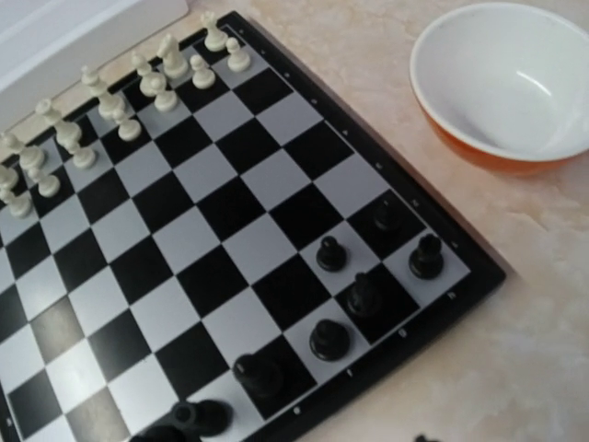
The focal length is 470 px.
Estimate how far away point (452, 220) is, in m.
0.245
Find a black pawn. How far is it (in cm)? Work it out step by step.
Pixel: (332, 257)
Edge pixels: (320, 266), (341, 245)
Size in pixels = √((341 − 320)² + (266 − 245)²) = 30 px
True size ≈ 1.6 cm
Distance = focal length × true size ÷ size in pixels = 470 × 1.6 ÷ 30 = 25.1 cm
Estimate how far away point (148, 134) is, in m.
0.309
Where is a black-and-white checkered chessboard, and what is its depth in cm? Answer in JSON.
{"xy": [167, 266], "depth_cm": 26.1}
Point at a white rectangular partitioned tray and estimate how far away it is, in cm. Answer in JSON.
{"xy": [43, 23], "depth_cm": 42.5}
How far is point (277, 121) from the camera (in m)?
0.294
